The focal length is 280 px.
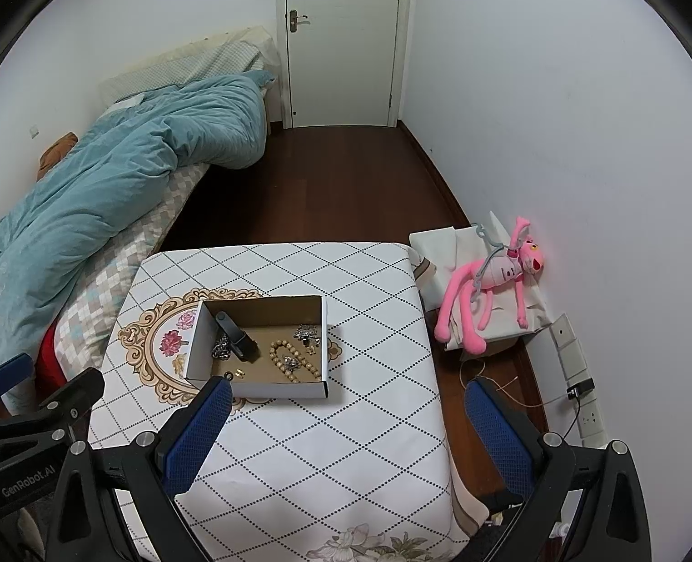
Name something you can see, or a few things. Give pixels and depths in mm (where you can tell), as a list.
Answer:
- teal duvet (114, 172)
- black watch-like band (236, 338)
- plug (582, 390)
- shallow white cardboard box (196, 342): 331 mm
- pink plush toy (491, 281): 764 mm
- diamond-pattern cloth (332, 445): 314 mm

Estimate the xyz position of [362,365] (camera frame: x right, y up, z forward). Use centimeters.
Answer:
(2.4, -12.0, 38.7)

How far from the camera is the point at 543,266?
691mm

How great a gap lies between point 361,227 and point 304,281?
33.39 inches

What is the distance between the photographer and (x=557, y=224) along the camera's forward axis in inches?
24.10

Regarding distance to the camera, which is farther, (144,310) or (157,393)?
(144,310)

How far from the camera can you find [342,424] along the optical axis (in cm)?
33.3

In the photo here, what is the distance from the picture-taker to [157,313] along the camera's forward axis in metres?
0.430

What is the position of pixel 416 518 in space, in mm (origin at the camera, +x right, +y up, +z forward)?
(88, -293, 247)

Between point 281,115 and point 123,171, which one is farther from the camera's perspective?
point 281,115

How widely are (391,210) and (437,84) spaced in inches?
32.89

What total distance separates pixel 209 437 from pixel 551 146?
919 millimetres

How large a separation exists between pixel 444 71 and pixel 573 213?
43.72 inches

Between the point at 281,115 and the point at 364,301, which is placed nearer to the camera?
the point at 364,301

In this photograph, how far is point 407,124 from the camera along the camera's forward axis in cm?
194.1

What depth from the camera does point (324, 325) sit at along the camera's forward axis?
345 mm

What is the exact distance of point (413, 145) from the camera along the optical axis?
5.961 feet

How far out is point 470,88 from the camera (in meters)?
0.934
